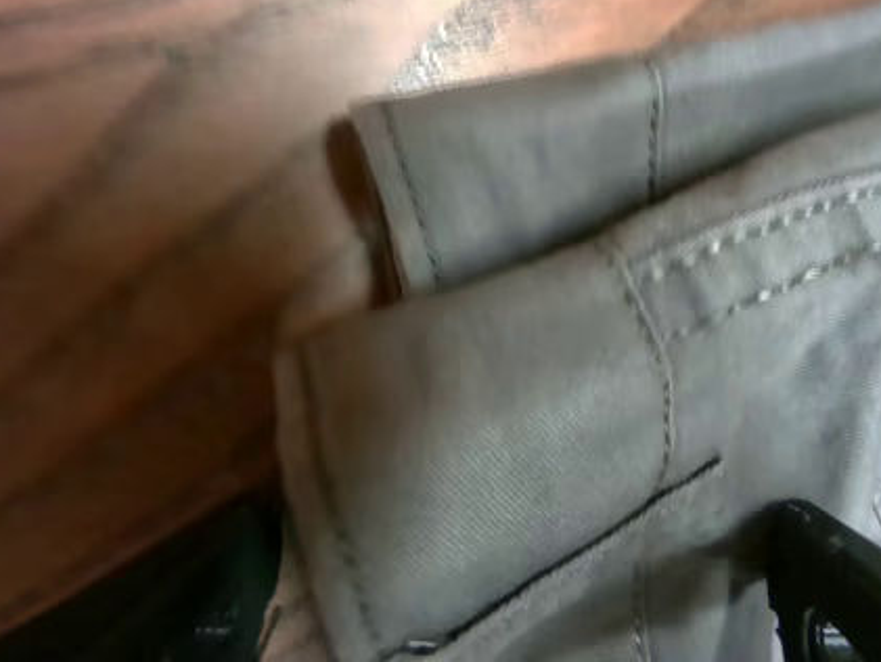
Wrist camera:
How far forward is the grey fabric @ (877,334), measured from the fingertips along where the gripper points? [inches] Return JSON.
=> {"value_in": 0.9}
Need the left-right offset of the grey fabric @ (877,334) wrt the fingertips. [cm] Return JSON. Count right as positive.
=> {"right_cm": 5.6}
